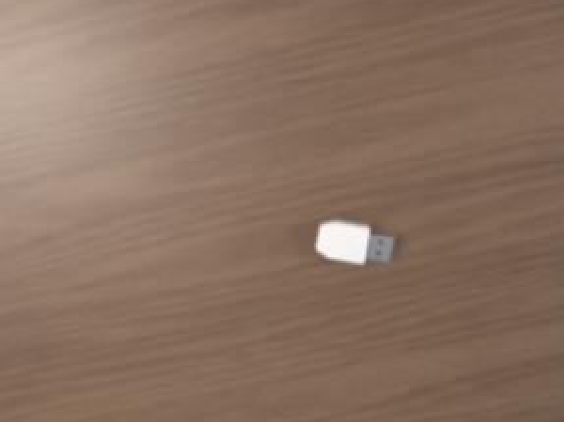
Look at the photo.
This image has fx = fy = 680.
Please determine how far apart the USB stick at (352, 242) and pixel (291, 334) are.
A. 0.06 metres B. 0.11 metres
A.
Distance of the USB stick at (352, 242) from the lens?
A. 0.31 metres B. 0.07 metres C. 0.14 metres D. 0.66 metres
A.
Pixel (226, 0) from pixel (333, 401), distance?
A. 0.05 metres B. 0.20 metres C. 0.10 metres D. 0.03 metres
B.
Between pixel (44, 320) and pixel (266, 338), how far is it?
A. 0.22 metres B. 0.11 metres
B.
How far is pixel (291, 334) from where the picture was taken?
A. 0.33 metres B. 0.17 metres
A.
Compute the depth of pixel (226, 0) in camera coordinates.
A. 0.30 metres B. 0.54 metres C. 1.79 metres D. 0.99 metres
A.
